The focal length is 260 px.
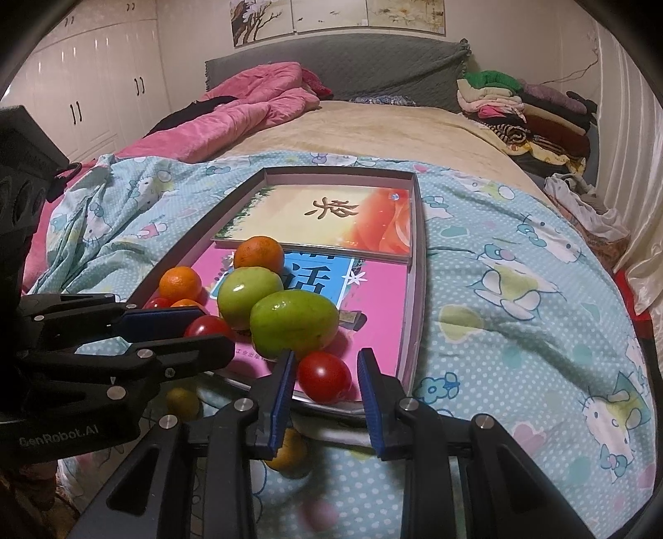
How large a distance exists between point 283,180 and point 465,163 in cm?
39.0

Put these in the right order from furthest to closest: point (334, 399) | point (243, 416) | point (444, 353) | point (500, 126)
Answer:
point (500, 126) > point (444, 353) > point (334, 399) > point (243, 416)

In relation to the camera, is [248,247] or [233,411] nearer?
[233,411]

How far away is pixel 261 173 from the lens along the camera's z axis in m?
0.34

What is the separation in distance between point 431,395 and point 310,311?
0.293 ft

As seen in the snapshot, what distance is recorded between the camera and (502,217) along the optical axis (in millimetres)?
270

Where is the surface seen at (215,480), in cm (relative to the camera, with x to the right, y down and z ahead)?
(-2.8, 4.7, 4.5)

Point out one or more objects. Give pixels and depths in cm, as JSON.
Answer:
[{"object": "green fruits", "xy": [294, 324], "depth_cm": 13.4}]

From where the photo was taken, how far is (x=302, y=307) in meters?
0.14

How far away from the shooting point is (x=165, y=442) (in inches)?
2.13

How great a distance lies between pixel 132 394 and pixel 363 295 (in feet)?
0.54

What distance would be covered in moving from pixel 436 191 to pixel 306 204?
187mm

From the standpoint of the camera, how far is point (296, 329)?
0.13m

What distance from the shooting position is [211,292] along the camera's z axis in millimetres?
209

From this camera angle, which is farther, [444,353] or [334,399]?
[444,353]

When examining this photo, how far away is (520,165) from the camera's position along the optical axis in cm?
95.6

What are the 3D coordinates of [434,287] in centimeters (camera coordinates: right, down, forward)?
(8.4, -0.2, 19.0)

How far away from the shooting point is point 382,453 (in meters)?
0.07
